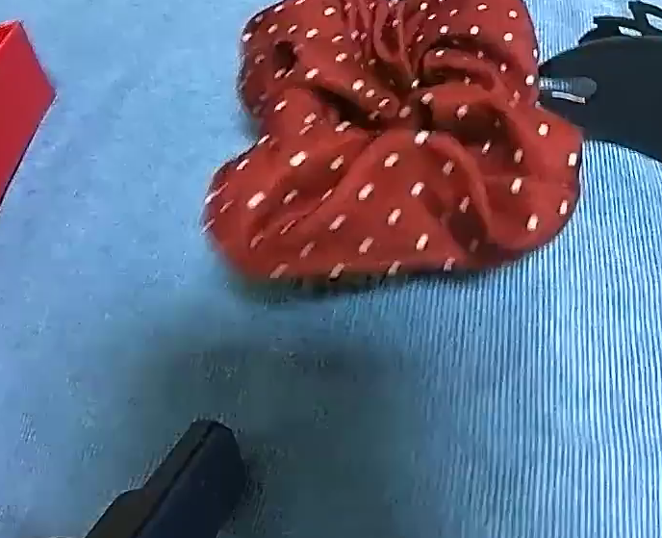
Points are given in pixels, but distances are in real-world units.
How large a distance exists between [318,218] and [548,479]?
6.5 centimetres

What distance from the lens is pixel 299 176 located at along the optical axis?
0.12 m

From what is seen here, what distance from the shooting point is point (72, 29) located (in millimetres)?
228

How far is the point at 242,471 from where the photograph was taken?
110mm

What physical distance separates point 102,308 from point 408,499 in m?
0.09

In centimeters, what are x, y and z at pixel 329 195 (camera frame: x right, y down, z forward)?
(0.0, -1.4, 11.5)

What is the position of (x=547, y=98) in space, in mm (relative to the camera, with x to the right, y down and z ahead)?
(53, -43, 137)

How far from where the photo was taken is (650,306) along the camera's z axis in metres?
0.11

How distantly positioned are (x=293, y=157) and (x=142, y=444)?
6.8cm

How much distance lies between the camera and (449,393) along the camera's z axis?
11.1cm

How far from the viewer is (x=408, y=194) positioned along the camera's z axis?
0.11 meters

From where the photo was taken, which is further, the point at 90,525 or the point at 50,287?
the point at 50,287

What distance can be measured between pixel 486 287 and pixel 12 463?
12.0 cm

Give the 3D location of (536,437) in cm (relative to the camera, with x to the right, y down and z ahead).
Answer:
(3.7, 3.2, 10.2)

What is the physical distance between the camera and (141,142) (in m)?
0.17

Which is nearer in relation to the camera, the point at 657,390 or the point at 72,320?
the point at 657,390

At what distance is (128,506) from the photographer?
0.09 metres

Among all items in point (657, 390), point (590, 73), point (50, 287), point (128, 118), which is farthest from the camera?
point (128, 118)

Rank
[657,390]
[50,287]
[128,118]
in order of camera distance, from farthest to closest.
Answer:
[128,118], [50,287], [657,390]

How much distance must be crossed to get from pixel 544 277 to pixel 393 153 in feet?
0.14

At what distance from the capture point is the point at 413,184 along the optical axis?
0.11 metres

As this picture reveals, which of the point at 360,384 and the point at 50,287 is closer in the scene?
the point at 360,384

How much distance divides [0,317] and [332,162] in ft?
0.35
